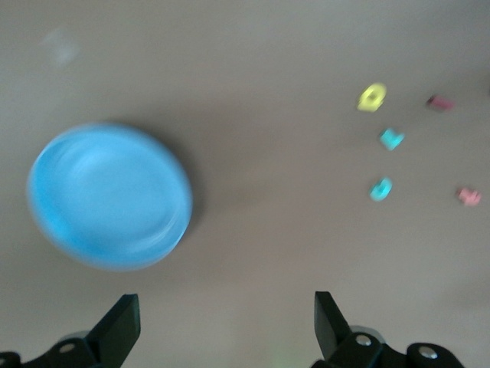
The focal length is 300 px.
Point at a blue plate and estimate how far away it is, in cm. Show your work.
Location: (109, 193)
Opposite edges: (37, 159), (183, 232)
Apparent size = √((183 − 37)² + (232 − 159)²) = 163 px
True size ≈ 19.6 cm
Depth = focal length × true size / apparent size = 300 × 19.6 / 163 = 36.1 cm
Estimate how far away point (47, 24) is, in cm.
31.5
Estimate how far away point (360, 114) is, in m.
0.367
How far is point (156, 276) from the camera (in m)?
0.458
